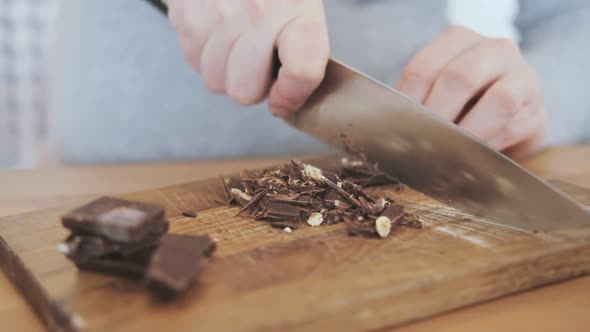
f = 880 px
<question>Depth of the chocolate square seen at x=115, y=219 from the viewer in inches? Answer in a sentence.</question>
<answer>The z-distance from the camera to the chocolate square seen at x=115, y=219 is 16.8 inches.</answer>
